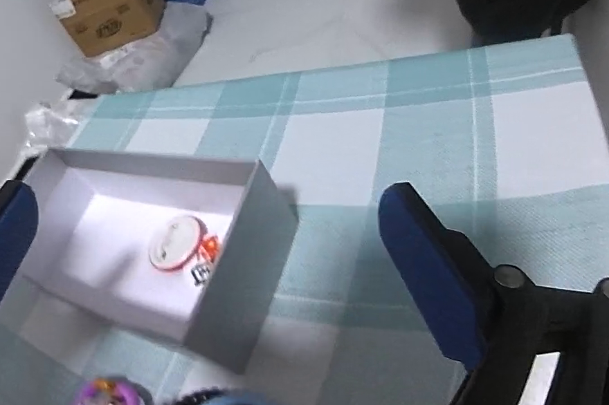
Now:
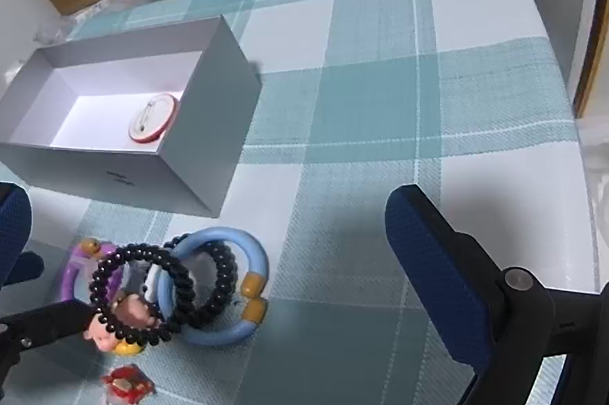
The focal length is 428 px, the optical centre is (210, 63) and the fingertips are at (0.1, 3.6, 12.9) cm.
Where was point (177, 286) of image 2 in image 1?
out of view
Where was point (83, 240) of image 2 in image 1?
[96, 375]
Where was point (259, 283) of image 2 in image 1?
out of view
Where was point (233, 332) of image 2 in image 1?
out of view
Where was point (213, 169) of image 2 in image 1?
[240, 323]
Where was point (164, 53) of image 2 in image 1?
[190, 180]
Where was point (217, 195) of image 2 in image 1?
[243, 351]
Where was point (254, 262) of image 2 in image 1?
out of view
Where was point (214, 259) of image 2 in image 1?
out of view
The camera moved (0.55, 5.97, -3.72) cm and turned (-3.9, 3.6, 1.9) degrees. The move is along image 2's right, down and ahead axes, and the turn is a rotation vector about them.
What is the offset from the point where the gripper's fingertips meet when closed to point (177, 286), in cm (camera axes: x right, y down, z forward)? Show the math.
Same point in image 1: out of view, so can't triangulate
Depth ≈ 17.5 cm
Right of the camera ≈ -1.5 cm
Down from the camera ≈ 10.2 cm
Offset = (right, down, depth) - fingertips = (-1.5, 10.2, 17.5) - (0.1, 3.6, 12.9) = (-1.6, 6.6, 4.6) cm
Would closing now pinch that exact spot? no
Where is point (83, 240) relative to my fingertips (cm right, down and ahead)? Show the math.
Same point in image 1: (96, 375)
Lens distortion: too large to triangulate
Depth ≈ 22.7 cm
Right of the camera ≈ -7.4 cm
Down from the camera ≈ 10.4 cm
Offset = (right, down, depth) - fingertips = (-7.4, 10.4, 22.7) - (0.1, 3.6, 12.9) = (-7.5, 6.8, 9.8) cm
Would closing now pinch that exact spot? no
